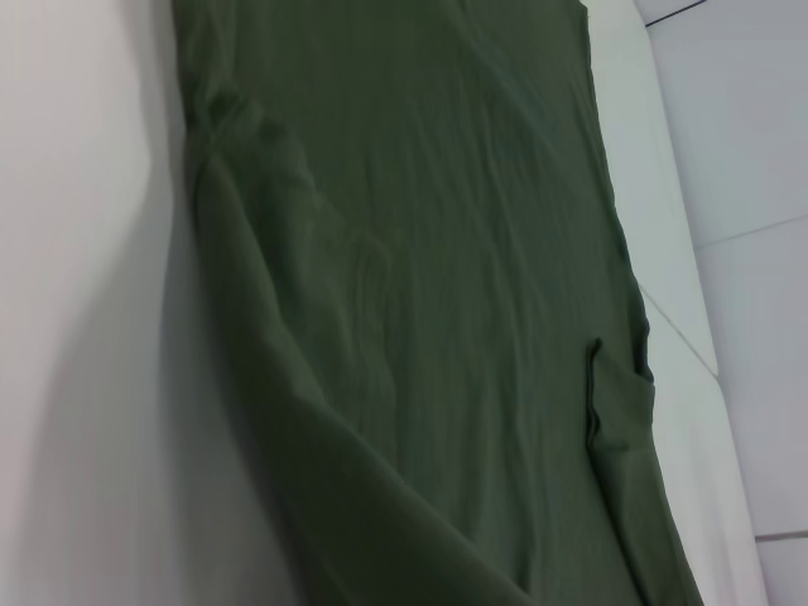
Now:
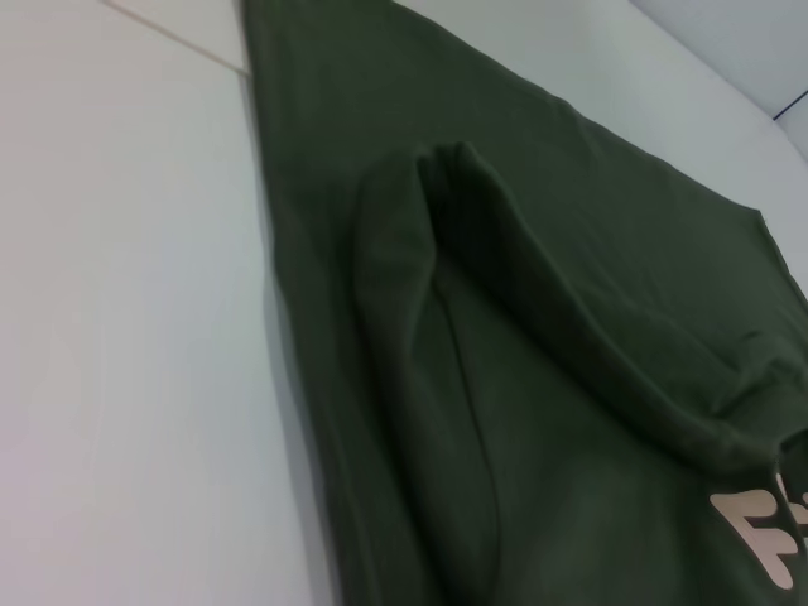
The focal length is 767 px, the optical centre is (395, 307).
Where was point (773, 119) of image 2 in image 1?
[645, 26]
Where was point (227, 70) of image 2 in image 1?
out of view
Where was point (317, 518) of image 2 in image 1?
[164, 155]
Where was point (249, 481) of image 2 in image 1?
[108, 98]
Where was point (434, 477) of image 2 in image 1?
[275, 167]
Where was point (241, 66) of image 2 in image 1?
out of view
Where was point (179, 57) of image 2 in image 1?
out of view
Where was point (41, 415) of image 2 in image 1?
out of view
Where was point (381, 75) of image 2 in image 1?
out of view
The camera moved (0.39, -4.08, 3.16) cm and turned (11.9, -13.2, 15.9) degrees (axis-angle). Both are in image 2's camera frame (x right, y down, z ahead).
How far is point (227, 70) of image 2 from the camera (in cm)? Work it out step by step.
In image 1: out of view, so can't triangulate
Depth: about 31.8 cm
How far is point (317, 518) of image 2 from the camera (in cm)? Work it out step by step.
In image 1: (164, 155)
Lens distortion: small
Corrected for the turn = (164, 155) rotated by (-11.9, 13.2, -15.9) degrees = (338, 359)
Shift in y = 359 - 518 = -159 px
Pixels from centre = 359 - 307 = 52 px
Depth = (focal length * move down - pixels from centre * move ahead) / shift = (767 * (-4.08) - 52 * 3.16) / (-159) = (-3129.36 - 164.32) / (-159) = -3293.68 / (-159) = 20.7 cm
